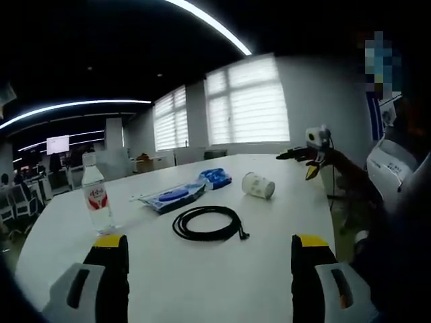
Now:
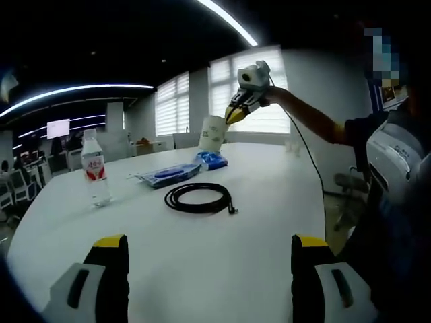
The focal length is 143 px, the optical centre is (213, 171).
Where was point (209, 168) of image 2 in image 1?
[214, 187]
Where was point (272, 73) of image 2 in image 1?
[268, 81]
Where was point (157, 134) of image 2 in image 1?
[157, 149]
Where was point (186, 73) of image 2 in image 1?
[183, 87]
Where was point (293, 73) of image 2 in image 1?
[288, 80]
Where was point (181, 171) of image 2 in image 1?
[186, 193]
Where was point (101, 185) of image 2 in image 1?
[104, 211]
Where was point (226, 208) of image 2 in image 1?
[237, 233]
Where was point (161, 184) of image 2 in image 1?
[167, 209]
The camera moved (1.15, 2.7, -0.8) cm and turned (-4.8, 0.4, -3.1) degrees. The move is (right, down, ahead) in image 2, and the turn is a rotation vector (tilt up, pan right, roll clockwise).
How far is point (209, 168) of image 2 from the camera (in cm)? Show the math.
In image 1: (214, 187)
Lens distortion: small
Without the rotation = (214, 187) rotated by (4.8, -0.4, 3.1) degrees = (212, 175)
Shift in y = 175 - 168 = 7 px, too small to triangulate
Depth by eye ~ 53.6 cm
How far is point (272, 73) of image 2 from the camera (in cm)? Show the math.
In image 1: (268, 81)
Lens distortion: too large to triangulate
Depth by eye ~ 194.5 cm
